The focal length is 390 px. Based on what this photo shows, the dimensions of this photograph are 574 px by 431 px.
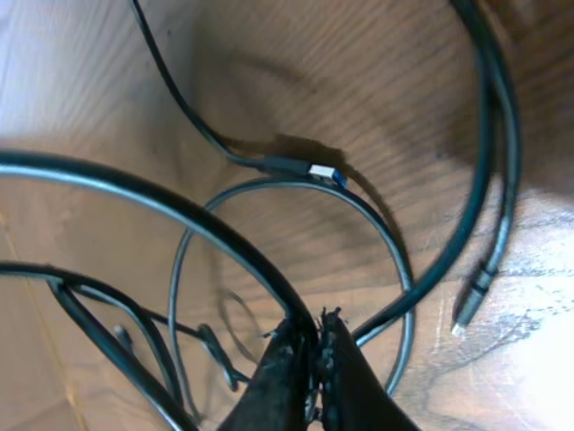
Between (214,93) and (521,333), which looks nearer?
(521,333)

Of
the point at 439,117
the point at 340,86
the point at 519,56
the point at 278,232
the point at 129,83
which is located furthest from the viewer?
the point at 129,83

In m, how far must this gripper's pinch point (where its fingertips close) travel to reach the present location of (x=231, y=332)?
0.18

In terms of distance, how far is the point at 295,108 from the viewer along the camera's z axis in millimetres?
172

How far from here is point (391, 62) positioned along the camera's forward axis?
0.13 m

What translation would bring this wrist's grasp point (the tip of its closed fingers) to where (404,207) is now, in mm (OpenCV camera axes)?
(42, -37, 51)

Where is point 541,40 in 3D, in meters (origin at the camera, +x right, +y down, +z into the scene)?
(0.069, -0.048, 0.102)

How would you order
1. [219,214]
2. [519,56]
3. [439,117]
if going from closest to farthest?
[519,56] → [439,117] → [219,214]

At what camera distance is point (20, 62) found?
45.3 centimetres

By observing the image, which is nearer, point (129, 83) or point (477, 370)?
point (477, 370)

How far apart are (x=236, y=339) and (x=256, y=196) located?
0.11 metres

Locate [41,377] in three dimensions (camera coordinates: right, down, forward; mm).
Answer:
(-513, 339, 822)

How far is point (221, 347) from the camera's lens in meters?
0.29

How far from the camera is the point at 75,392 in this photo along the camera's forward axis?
0.81 m

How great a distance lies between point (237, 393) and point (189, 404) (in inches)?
4.11

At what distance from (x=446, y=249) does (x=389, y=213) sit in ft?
0.09

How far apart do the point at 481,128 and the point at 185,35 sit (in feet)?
0.55

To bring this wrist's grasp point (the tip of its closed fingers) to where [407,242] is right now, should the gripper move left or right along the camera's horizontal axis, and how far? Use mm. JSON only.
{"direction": "right", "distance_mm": 44}

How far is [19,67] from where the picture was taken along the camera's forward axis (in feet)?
1.51

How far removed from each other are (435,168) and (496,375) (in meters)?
0.08

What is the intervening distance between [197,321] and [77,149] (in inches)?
8.82

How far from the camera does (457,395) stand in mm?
152

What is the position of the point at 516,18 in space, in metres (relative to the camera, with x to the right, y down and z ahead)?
(0.064, -0.055, 0.105)

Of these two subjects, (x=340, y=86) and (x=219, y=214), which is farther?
(x=219, y=214)

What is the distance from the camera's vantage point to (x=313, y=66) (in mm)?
158

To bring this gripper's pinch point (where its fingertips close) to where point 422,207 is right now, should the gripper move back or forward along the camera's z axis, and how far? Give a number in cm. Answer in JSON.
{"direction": "forward", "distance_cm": 4.6}

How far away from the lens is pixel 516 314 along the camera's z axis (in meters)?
0.13
